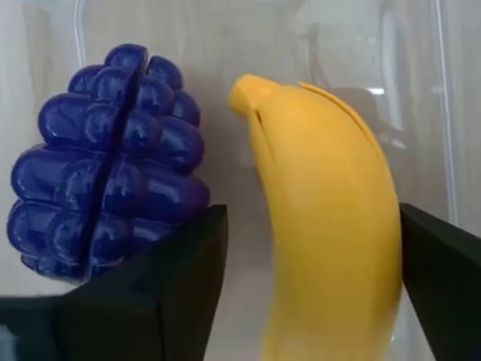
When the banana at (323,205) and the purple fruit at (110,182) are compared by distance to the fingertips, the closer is the banana.
